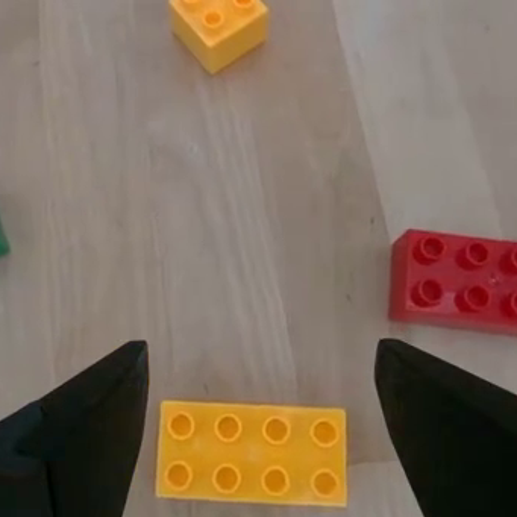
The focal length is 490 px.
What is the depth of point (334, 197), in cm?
20.5
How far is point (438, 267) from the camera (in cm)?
17.8
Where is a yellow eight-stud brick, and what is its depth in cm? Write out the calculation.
Position in the image: (252, 454)
Edge pixels: (156, 448), (346, 457)
Size in the image = √((346 - 156)² + (457 - 448)²) = 190 px
Actual size ≈ 6.3 cm
Depth = focal length · actual size / size in the image = 490 · 6.3 / 190 = 16.2 cm
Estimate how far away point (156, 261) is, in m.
0.201
